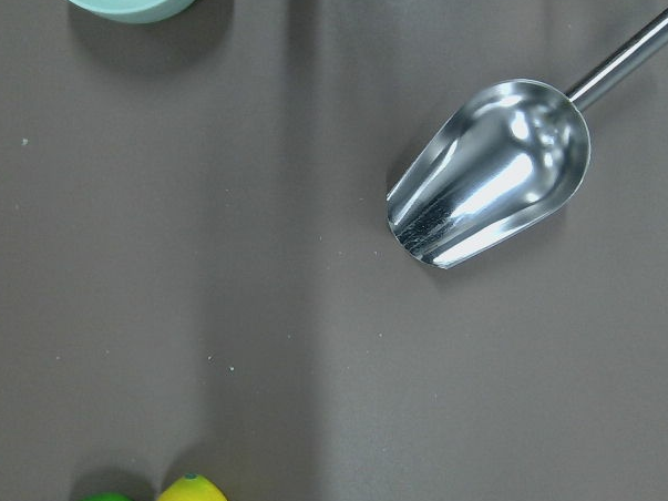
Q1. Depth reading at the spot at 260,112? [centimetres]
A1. 40.2 cm

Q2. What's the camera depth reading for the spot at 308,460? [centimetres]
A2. 39.6 cm

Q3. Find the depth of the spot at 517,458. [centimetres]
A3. 38.4 cm

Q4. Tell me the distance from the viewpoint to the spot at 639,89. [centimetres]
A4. 38.1 cm

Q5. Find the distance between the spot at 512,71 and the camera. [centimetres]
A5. 38.8 cm

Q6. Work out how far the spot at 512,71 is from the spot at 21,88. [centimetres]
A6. 39.0 cm

